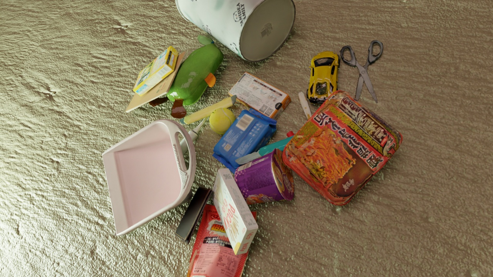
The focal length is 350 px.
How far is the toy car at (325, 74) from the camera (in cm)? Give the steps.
Edges: (327, 51), (319, 104)
True size ≈ 12.7 cm
Size in the image = √((327 − 319)² + (104 − 51)²) = 54 px
Distance from the camera = focal length × true size / size in the image = 350 × 12.7 / 54 = 82.3 cm
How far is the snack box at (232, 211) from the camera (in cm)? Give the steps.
Edges: (217, 171), (249, 246)
True size ≈ 16.6 cm
Size in the image = √((249 − 217)² + (246 − 171)²) = 82 px
Distance from the camera = focal length × true size / size in the image = 350 × 16.6 / 82 = 70.9 cm
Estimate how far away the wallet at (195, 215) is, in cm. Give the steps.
Edges: (205, 187), (181, 239)
True size ≈ 12.6 cm
Size in the image = √((205 − 181)² + (239 − 187)²) = 57 px
Distance from the camera = focal length × true size / size in the image = 350 × 12.6 / 57 = 77.4 cm
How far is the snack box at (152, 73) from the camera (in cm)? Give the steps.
Edges: (133, 91), (178, 53)
True size ≈ 16.1 cm
Size in the image = √((178 − 133)² + (91 − 53)²) = 59 px
Distance from the camera = focal length × true size / size in the image = 350 × 16.1 / 59 = 95.5 cm
